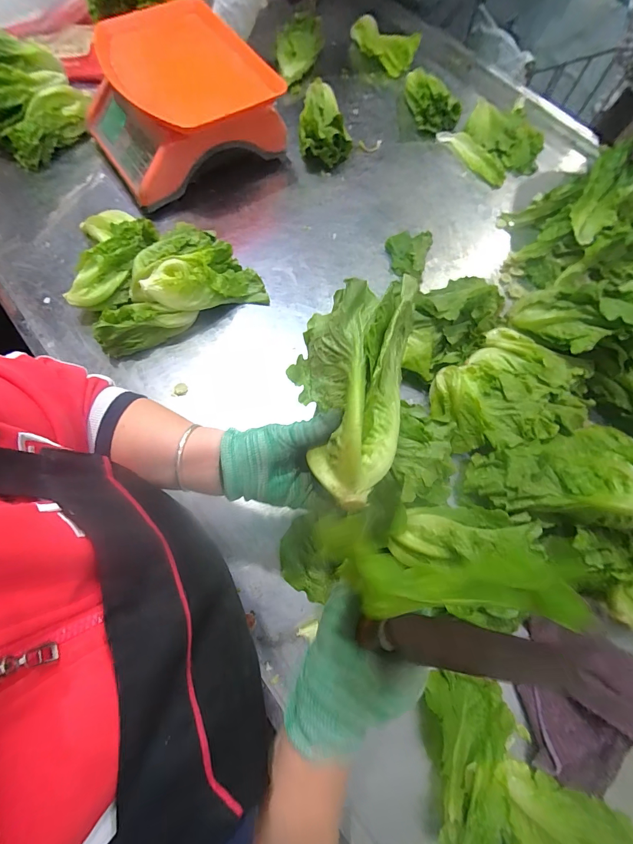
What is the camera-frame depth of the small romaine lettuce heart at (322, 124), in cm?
68.6
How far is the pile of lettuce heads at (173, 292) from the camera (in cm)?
56.4
